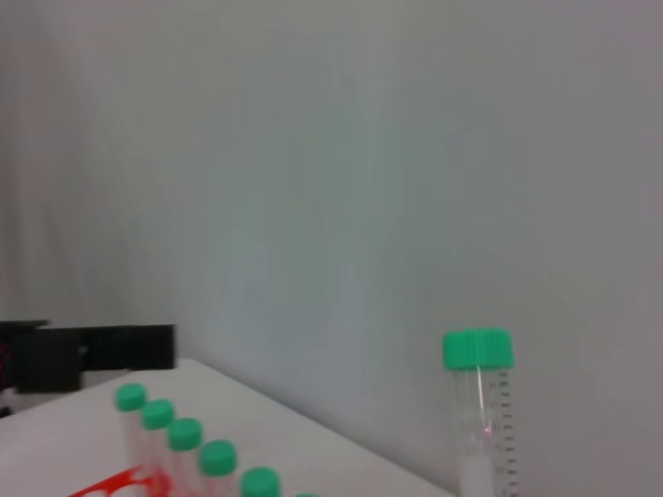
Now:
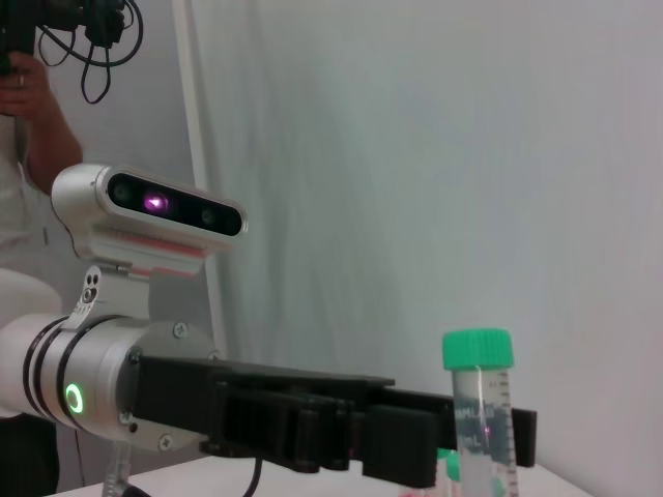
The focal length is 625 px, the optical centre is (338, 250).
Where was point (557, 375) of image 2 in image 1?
[299, 323]
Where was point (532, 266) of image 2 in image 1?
[272, 218]
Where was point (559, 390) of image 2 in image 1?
[302, 337]
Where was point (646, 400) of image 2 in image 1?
[373, 340]
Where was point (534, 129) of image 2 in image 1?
[264, 78]
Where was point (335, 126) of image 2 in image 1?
[60, 64]
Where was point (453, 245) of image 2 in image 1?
[196, 198]
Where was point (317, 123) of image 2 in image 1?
[40, 60]
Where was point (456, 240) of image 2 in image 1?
[199, 193]
